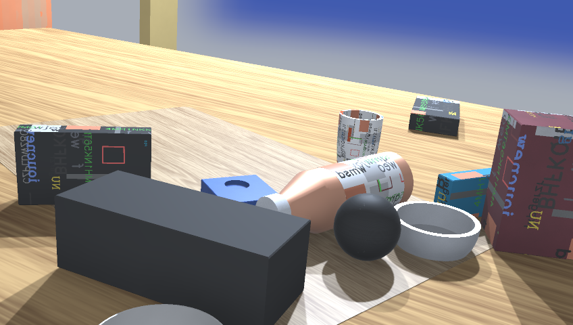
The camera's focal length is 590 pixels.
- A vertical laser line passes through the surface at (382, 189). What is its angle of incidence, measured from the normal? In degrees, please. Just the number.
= 75
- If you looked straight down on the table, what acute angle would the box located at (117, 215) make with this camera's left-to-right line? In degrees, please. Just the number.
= 24
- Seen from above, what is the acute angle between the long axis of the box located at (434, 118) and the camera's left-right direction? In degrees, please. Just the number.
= 74
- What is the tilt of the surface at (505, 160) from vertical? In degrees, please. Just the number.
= 0
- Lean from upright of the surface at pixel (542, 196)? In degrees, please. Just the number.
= 0
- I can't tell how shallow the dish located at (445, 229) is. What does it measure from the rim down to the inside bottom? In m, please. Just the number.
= 0.020
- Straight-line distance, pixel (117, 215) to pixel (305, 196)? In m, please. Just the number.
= 0.160
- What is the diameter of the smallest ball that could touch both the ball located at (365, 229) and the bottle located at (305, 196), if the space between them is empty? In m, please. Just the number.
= 0.006
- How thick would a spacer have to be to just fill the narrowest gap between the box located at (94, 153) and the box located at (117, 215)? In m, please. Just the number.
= 0.062
